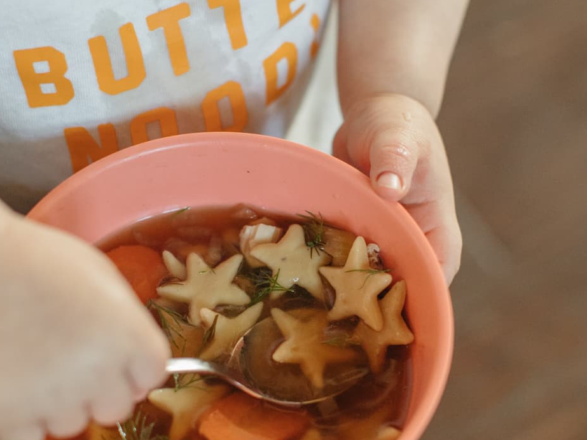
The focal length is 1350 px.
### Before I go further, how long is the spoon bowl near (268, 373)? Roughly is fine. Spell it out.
Sixty-two millimetres.

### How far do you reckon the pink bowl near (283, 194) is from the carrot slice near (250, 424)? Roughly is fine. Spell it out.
Eighty millimetres.

